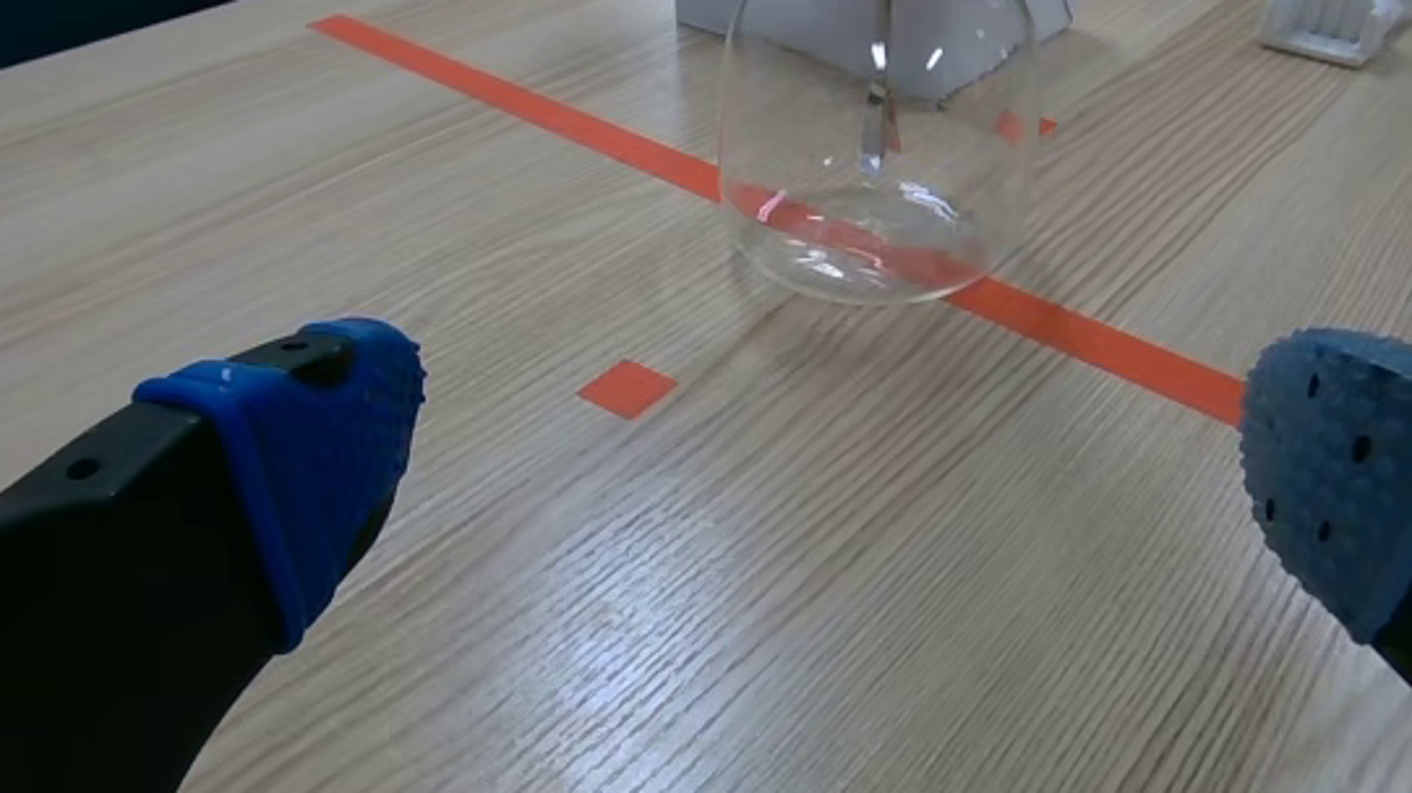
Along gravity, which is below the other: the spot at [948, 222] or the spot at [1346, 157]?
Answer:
spot at [1346, 157]
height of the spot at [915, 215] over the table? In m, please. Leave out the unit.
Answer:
0.036
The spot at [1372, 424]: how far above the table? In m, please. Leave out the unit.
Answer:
0.120
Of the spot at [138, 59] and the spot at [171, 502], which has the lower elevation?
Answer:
spot at [138, 59]
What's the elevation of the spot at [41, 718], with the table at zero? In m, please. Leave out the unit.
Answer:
0.123
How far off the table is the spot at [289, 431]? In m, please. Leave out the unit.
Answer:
0.122
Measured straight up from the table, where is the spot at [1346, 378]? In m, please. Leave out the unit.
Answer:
0.121
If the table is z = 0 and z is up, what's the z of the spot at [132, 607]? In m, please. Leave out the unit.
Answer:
0.122
